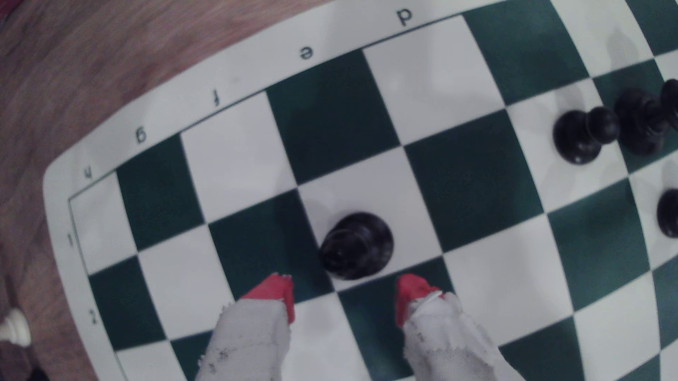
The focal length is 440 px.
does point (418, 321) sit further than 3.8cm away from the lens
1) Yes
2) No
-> 1)
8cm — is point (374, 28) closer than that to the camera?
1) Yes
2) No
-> 2)
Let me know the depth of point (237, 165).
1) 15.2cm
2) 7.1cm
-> 1)
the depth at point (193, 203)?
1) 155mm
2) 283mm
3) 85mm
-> 1)
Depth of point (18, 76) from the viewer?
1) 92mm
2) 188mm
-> 2)
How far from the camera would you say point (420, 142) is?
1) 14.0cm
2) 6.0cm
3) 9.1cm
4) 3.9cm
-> 1)
